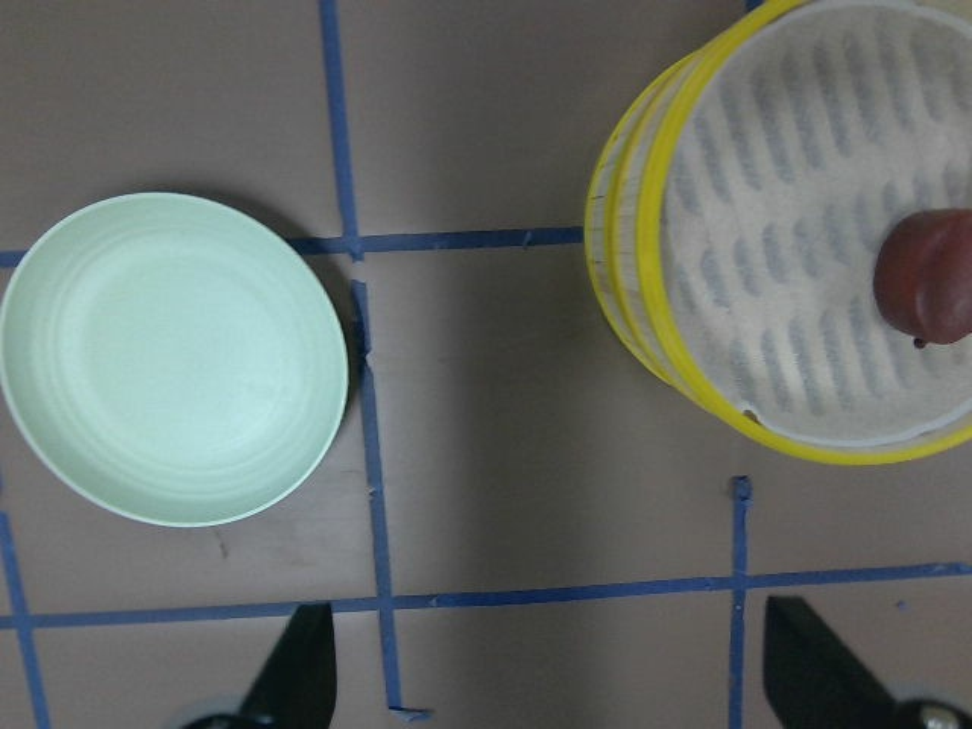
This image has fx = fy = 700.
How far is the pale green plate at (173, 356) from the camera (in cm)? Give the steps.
Actual size ≈ 19.8 cm
Opposite edges: (173, 195), (173, 524)
Size in the image = 524 − 195 = 329 px
Distance = focal length × actual size / size in the image = 700 × 19.8 / 329 = 42.1 cm
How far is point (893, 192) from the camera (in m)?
0.352
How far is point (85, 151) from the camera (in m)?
0.413
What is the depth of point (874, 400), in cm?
36.0
